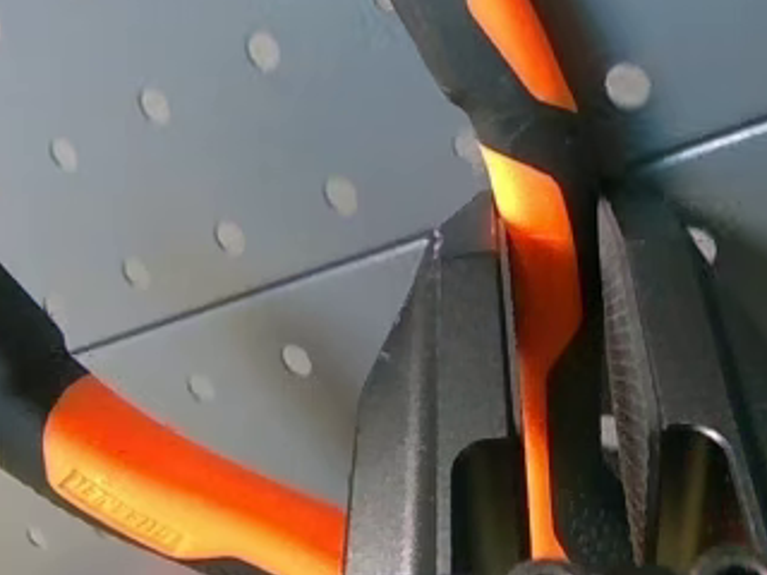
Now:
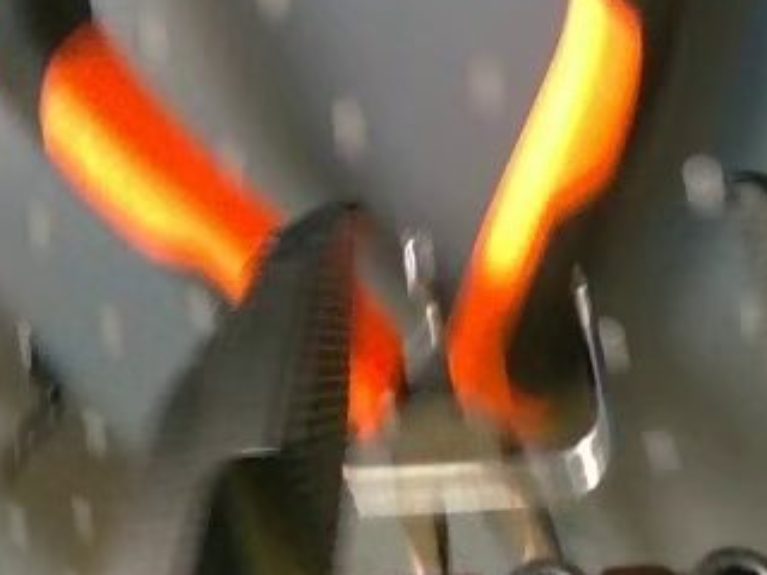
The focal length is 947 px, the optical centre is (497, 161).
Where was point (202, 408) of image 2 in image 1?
on the gripper
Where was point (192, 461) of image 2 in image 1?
on the gripper
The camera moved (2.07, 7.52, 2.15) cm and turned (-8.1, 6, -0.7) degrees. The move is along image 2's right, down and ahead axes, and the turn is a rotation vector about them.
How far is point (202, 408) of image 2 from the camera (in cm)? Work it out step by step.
In image 1: it moves with the camera, so can't triangulate
Estimated depth: about 10.2 cm
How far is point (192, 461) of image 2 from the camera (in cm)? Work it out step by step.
In image 1: it moves with the camera, so can't triangulate
Estimated depth: about 9.5 cm
